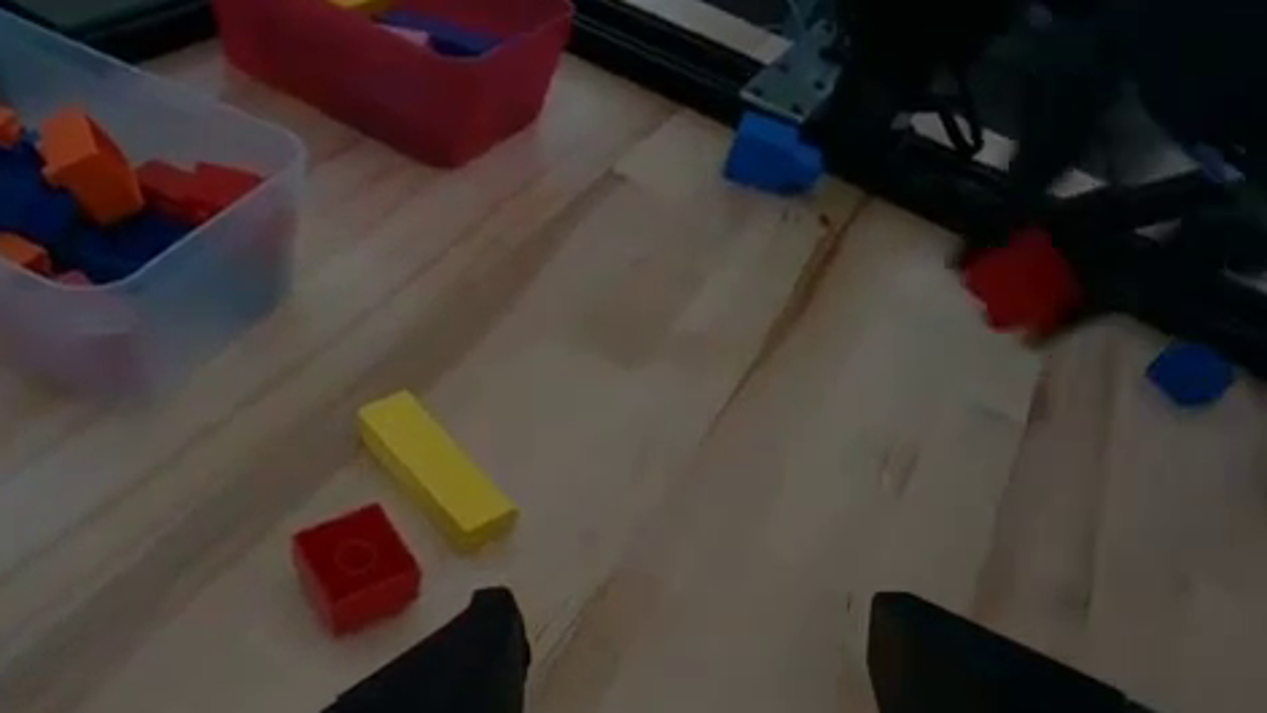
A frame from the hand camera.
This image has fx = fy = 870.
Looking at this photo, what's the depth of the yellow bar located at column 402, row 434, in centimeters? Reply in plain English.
The distance from the camera to the yellow bar located at column 402, row 434 is 34.0 centimeters.
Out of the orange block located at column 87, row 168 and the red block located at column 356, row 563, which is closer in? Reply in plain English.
In the comparison between the orange block located at column 87, row 168 and the red block located at column 356, row 563, the closer to the camera is the red block.
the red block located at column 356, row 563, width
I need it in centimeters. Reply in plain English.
The red block located at column 356, row 563 measures 3.5 centimeters across.
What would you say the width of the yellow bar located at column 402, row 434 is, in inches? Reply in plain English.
To fit around the yellow bar located at column 402, row 434, the fingers should spread 1.0 inches.
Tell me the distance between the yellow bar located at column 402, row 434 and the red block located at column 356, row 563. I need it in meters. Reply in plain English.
The yellow bar located at column 402, row 434 and the red block located at column 356, row 563 sit about 0.066 meters from each other.
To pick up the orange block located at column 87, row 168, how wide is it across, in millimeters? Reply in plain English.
The breadth of the orange block located at column 87, row 168 is about 26 millimeters.
